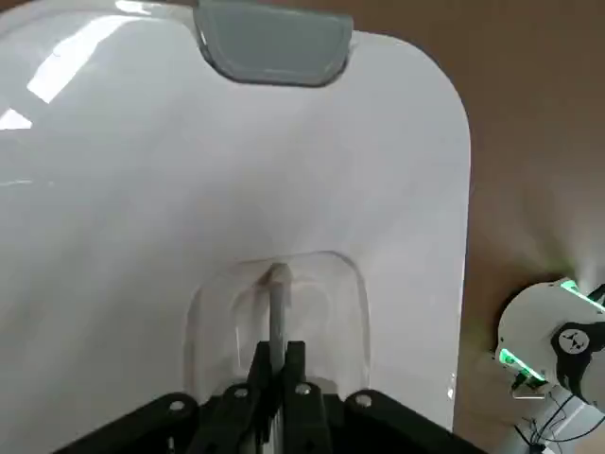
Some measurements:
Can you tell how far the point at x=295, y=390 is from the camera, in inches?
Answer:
4.3 in.
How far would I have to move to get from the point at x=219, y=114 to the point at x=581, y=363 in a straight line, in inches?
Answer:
23.4 in.
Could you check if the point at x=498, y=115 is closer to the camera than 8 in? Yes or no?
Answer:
No.
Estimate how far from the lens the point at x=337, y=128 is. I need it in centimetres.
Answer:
16.4 cm.
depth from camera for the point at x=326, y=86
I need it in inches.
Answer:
6.3 in.
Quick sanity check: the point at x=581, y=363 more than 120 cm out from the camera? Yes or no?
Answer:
No.
